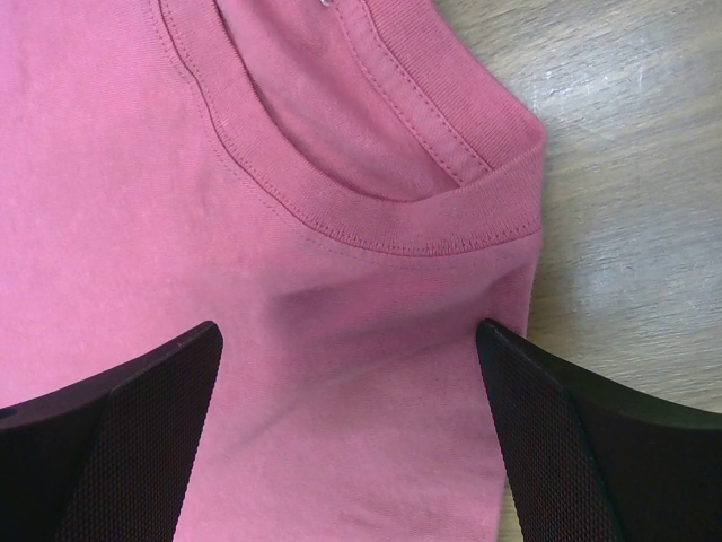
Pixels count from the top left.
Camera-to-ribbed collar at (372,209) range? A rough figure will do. 0.15 meters
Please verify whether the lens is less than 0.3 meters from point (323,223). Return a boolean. True
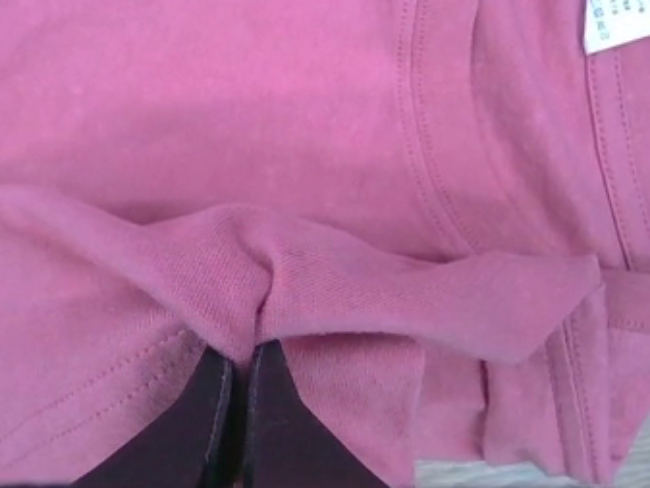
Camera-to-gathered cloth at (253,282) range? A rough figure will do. 0.17 meters
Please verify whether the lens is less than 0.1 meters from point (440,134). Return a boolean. False
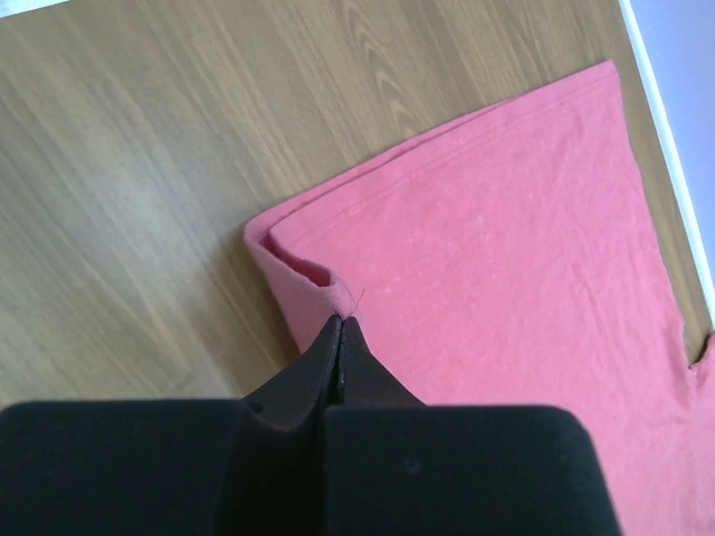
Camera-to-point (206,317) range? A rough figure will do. 0.25 meters
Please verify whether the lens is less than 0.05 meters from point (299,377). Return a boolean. False
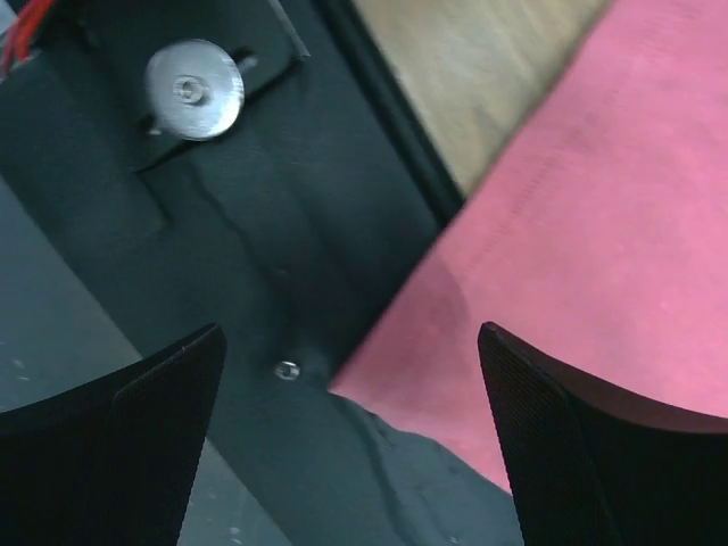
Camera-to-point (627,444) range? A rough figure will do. 0.06 meters
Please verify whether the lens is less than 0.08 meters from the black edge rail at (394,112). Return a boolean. False
